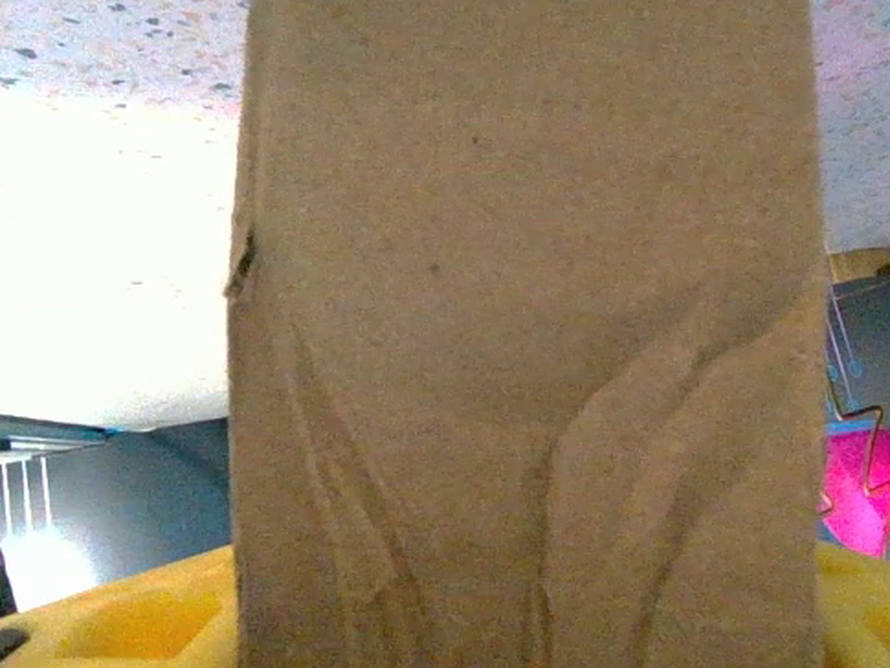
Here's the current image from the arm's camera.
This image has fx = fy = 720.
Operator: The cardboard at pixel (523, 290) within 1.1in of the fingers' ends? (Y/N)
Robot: N.
